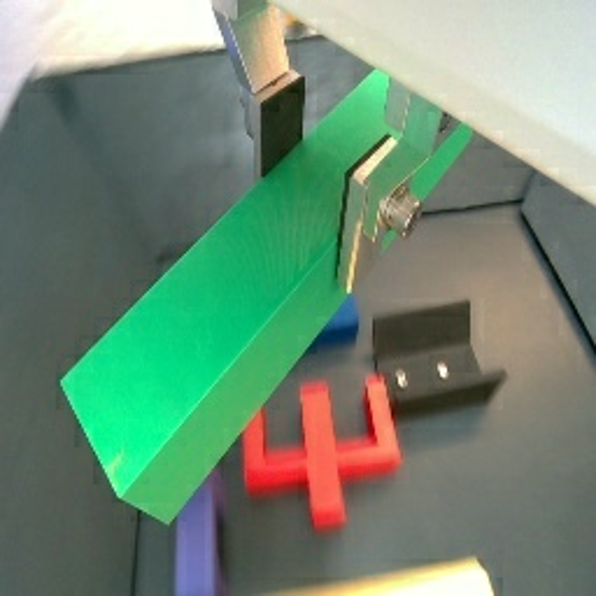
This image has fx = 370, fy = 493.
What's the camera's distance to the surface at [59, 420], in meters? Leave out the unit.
0.343
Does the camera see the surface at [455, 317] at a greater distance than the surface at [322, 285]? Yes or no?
yes
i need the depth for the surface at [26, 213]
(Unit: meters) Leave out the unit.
0.389
